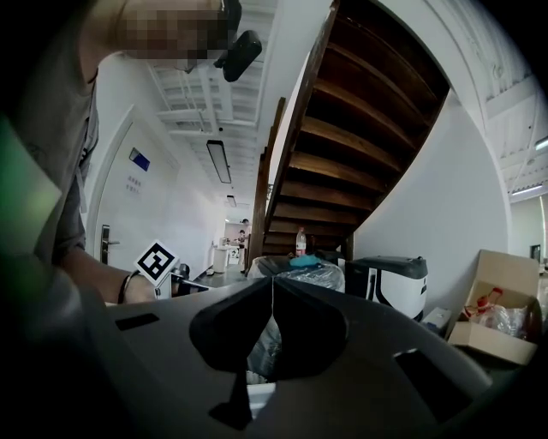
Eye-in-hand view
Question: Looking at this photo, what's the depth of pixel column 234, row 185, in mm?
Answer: Close to 3403 millimeters.

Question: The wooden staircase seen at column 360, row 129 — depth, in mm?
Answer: About 778 millimeters from the camera.

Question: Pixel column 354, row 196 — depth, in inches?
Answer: Somewhere near 50.0 inches.

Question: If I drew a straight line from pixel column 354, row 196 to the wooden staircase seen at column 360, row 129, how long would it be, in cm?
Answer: I'd say 69.9 centimeters.

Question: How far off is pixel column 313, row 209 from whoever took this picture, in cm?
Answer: It's roughly 140.8 centimeters from the lens.

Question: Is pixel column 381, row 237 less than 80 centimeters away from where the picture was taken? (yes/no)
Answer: no

